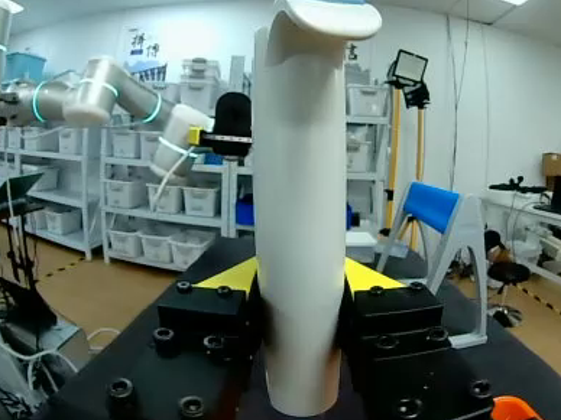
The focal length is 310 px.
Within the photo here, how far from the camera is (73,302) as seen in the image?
1723 millimetres

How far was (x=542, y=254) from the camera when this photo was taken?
2191 mm

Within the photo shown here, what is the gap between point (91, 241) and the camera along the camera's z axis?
252.7 centimetres

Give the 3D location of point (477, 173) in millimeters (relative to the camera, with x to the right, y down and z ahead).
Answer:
(1980, -284, 2602)

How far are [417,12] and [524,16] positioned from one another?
124.8cm

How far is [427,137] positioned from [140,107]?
8.368ft

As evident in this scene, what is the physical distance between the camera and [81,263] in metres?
2.352

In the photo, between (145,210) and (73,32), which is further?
(73,32)

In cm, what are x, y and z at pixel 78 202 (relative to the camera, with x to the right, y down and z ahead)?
(-190.3, 2.8, 243.6)

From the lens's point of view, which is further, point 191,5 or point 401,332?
point 191,5

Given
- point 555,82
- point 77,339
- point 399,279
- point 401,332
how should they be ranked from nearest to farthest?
point 401,332
point 399,279
point 77,339
point 555,82

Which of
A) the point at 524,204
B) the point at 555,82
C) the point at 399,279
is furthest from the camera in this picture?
the point at 555,82

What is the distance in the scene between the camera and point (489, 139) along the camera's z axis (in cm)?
253.3

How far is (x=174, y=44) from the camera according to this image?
261.3 centimetres

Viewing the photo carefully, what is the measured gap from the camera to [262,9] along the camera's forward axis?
2.492 metres

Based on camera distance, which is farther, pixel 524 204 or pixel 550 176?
pixel 550 176

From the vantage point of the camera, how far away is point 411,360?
0.068 m

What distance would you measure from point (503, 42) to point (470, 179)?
1.654 metres

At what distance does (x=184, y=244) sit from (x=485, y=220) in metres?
2.777

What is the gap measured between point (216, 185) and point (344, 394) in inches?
96.73

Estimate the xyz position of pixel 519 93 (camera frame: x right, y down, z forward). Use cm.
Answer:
(264.1, -115.7, 240.9)

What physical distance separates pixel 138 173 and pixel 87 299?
4.621 feet

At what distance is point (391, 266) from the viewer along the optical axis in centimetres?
85.3
